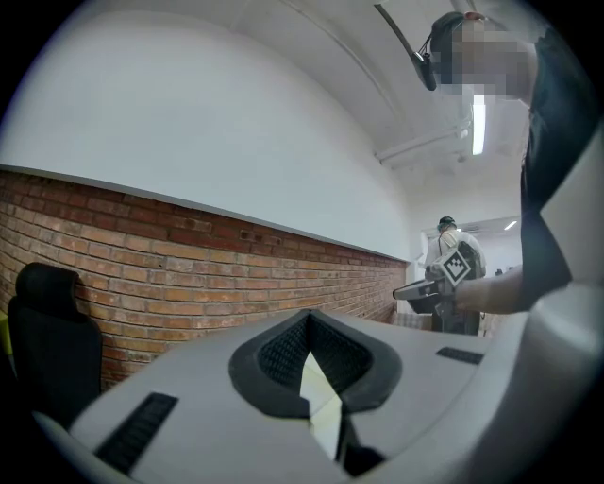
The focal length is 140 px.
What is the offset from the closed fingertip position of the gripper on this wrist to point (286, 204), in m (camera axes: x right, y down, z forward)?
(-0.098, -0.233, 0.562)

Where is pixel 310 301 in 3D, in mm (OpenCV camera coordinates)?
(39, 392, 897)

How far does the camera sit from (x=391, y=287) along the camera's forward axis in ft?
6.49

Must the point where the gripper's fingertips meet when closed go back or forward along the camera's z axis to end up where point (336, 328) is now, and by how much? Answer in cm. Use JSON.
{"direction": "back", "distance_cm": 3.0}

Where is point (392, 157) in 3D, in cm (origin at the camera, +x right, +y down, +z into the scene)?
(129.0, -125.4, 173.8)

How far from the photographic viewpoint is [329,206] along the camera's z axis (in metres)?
0.89

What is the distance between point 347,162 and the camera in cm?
114.8

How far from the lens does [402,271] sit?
8.296 ft

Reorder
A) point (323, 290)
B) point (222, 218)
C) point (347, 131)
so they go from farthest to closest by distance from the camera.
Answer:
point (347, 131), point (323, 290), point (222, 218)

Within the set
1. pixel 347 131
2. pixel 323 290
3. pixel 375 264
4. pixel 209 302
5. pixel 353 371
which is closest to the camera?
pixel 353 371

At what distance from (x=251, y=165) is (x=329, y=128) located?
3.070ft

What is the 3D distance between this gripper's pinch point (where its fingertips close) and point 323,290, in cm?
92.5

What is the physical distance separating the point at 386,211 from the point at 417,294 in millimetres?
1698

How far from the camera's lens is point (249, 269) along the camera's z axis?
0.66 meters

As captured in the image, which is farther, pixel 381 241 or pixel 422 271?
pixel 422 271

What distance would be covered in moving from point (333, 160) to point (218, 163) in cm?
83.6

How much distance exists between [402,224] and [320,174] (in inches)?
83.46

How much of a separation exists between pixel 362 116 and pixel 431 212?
8.177 ft

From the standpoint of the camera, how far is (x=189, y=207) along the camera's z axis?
0.47 meters

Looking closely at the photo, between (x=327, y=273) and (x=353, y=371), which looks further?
(x=327, y=273)

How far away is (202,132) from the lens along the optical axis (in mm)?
418

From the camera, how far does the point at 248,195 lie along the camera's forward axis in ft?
1.80

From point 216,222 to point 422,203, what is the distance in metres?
3.79

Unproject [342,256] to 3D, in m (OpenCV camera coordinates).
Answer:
(0.310, 0.125, 1.167)

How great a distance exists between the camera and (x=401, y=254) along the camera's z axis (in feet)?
6.61

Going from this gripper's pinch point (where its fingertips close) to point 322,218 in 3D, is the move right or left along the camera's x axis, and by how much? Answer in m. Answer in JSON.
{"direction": "right", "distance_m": 0.094}

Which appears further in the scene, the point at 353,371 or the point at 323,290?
the point at 323,290
